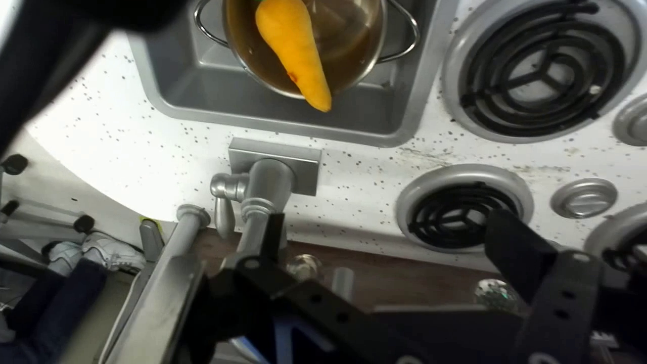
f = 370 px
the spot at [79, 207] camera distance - 155.0 cm
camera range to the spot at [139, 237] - 164.0 cm
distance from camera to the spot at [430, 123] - 32.2 cm
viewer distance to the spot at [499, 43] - 25.7 cm
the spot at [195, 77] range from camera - 37.9 cm
